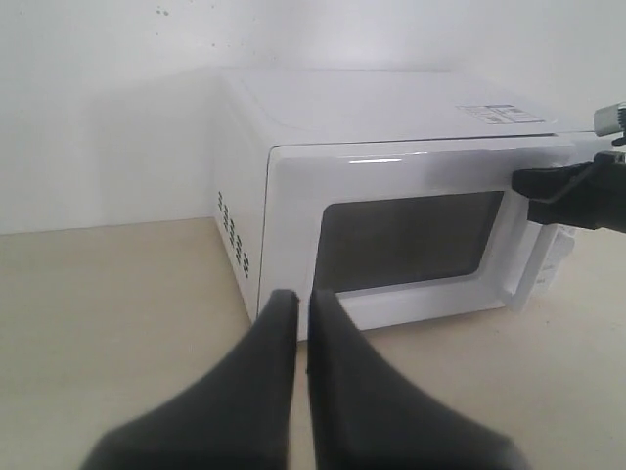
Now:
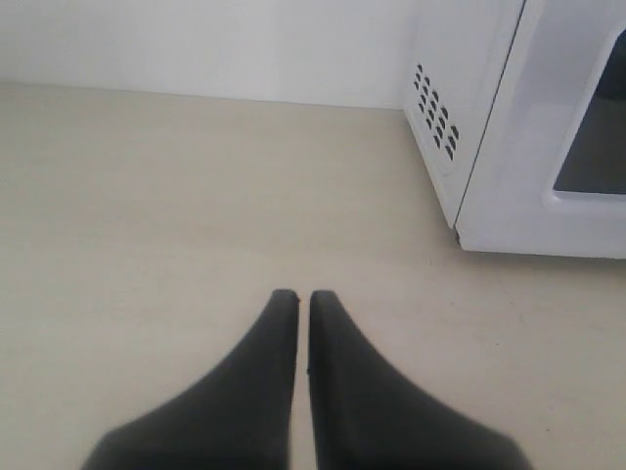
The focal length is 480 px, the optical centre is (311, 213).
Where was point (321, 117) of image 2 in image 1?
[145, 234]
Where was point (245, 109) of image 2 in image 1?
[73, 238]
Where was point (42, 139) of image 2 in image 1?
out of view
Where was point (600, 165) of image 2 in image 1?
[336, 275]
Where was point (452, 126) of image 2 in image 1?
[244, 253]
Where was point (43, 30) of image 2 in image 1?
out of view
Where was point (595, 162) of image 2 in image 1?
[332, 274]
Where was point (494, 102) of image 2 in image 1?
[262, 249]
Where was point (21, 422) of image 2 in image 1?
out of view
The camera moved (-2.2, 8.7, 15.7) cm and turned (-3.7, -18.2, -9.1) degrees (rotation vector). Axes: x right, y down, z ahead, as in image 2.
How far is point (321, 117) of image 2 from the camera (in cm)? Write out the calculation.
Match in image 1: (145, 234)
Lens distortion: small
With the camera's turn undone = (145, 234) rotated by (3.7, 18.2, 9.1) degrees = (304, 189)
Shift in y = 189 − 117 = 72 px
Pixels from centre = 189 − 213 = -24 px
Depth = (focal length × move down − pixels from centre × move ahead) ÷ shift = (480 × 8.7 − (-24) × 15.7) ÷ 72 = (4176 − (-376.8)) ÷ 72 = 4552.8 ÷ 72 = 63.2 cm
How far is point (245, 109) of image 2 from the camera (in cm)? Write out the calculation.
Match in image 1: (73, 238)
Lens distortion: small
With the camera's turn undone = (73, 238) rotated by (3.7, 18.2, 9.1) degrees = (243, 183)
Shift in y = 183 − 109 = 74 px
Pixels from centre = 183 − 213 = -30 px
Depth = (focal length × move down − pixels from centre × move ahead) ÷ shift = (480 × 8.7 − (-30) × 15.7) ÷ 74 = (4176 − (-471)) ÷ 74 = 4647 ÷ 74 = 62.8 cm
